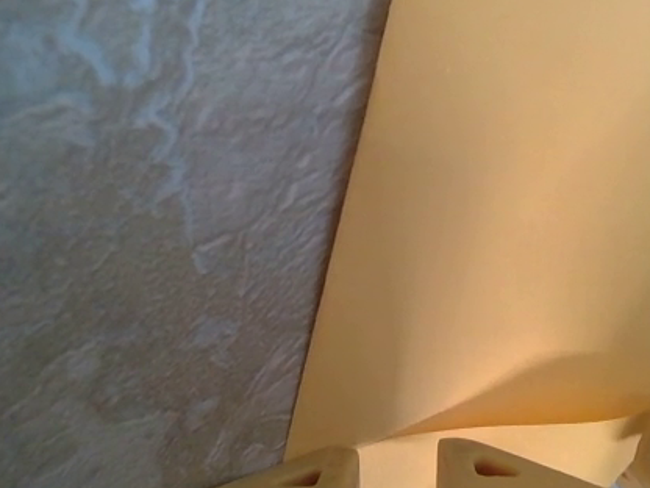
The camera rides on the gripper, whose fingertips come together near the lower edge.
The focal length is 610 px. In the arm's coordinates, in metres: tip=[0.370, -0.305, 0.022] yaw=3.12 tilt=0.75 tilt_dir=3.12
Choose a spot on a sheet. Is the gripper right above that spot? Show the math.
Sheet: pixel (564, 155)
Where the gripper would land: (382, 459)
Error right in the picture ≈ 0.038 m
Error up in the picture ≈ 0.042 m
Picture right, in the arm's axes = (cos(yaw), sin(yaw)) = (cos(3.12), sin(3.12)) = (-1.000, 0.022)
Picture up, in the arm's axes = (-sin(yaw), cos(yaw)) = (-0.022, -1.000)
Move = error right · picture right + error up · picture up = 0.038 · (-1.000, 0.022) + 0.042 · (-0.022, -1.000) = (-0.039, -0.041) m
Goal = tip + move = (0.370, -0.305) + (-0.039, -0.041) = (0.331, -0.346) m
Length of the move = √((-0.039)² + (-0.041)²) = 0.057 m
Lined up (within 0.02 m)? 0.057 ≥ 0.02, so no
